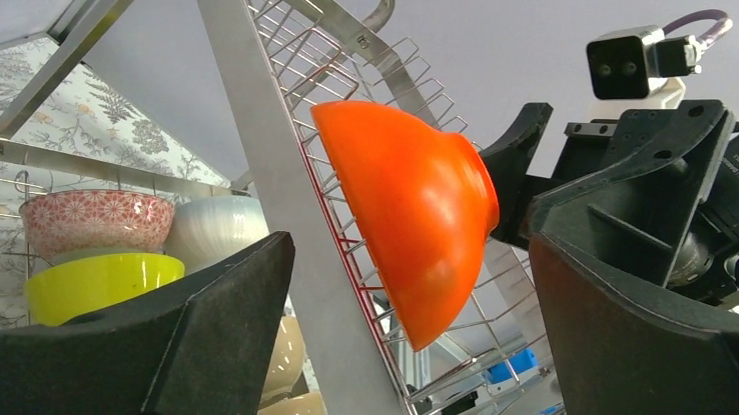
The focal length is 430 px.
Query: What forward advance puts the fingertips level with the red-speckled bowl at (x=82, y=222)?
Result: 4.5 inches
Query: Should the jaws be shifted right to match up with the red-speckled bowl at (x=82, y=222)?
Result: no
